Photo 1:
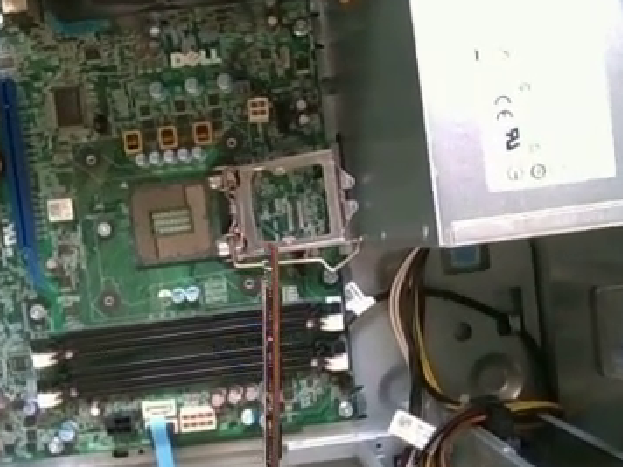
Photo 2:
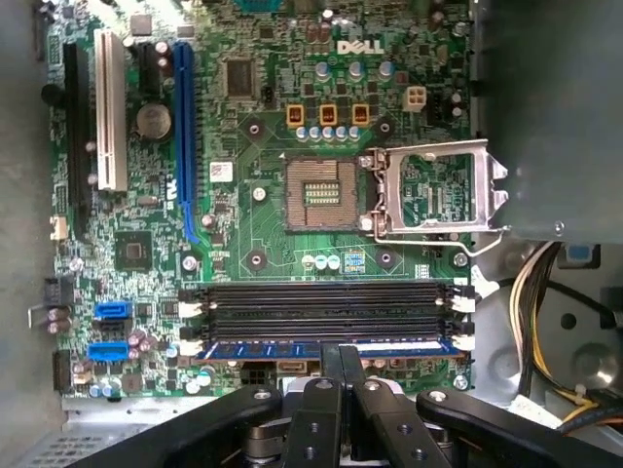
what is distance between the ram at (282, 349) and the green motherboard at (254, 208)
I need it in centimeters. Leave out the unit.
8.0
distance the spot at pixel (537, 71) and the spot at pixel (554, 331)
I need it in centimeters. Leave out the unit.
15.5
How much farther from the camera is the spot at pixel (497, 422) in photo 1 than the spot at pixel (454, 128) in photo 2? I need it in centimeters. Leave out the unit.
10.3
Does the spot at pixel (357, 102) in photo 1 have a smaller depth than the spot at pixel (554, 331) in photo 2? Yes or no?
No
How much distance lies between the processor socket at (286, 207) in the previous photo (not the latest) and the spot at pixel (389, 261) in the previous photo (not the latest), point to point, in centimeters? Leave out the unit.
6.5
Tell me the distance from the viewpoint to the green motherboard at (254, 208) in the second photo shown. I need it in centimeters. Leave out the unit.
22.3
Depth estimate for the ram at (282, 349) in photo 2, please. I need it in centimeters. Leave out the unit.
20.8
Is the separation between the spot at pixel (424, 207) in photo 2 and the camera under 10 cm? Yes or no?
No
